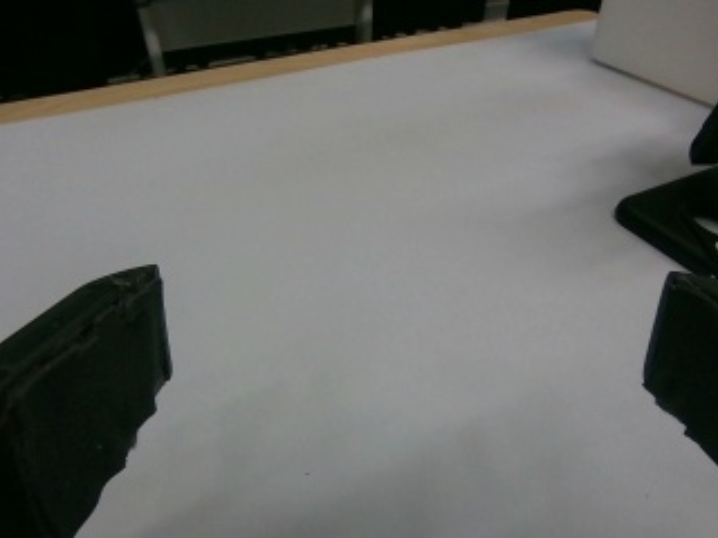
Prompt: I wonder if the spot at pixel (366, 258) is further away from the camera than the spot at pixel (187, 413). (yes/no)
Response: yes

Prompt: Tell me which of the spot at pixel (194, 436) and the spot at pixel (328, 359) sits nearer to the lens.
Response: the spot at pixel (194, 436)

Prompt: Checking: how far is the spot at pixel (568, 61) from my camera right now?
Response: 45.5 centimeters

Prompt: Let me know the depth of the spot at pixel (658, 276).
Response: 23.2 centimeters

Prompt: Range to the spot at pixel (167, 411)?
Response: 17.5 centimeters

